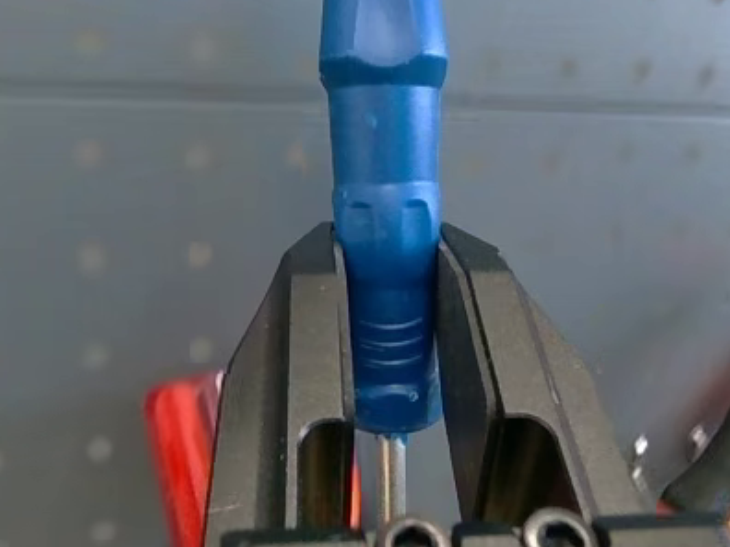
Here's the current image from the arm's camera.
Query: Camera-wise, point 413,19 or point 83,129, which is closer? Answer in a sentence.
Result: Out of point 413,19 and point 83,129, closest to the camera is point 413,19.
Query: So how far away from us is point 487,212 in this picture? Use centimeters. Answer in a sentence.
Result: The distance between the lens and point 487,212 is 18.7 centimeters.
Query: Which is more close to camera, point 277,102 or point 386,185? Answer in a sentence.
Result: Between point 386,185 and point 277,102, the nearer to the camera turns out to be point 386,185.
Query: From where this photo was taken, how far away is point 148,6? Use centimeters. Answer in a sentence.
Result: Seen from the camera, point 148,6 lies at a depth of 14.4 centimeters.
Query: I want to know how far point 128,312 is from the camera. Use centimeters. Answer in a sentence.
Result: As far as I can tell, point 128,312 is 16.3 centimeters from the camera.
